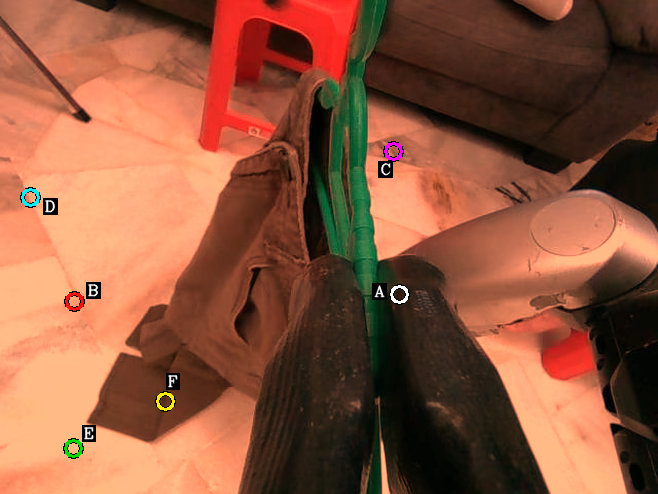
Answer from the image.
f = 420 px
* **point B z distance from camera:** 79.4 centimeters
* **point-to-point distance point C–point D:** 93.2 centimeters
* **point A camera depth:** 7.3 centimeters
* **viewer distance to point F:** 74.4 centimeters
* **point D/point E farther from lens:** point D
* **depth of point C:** 125.5 centimeters
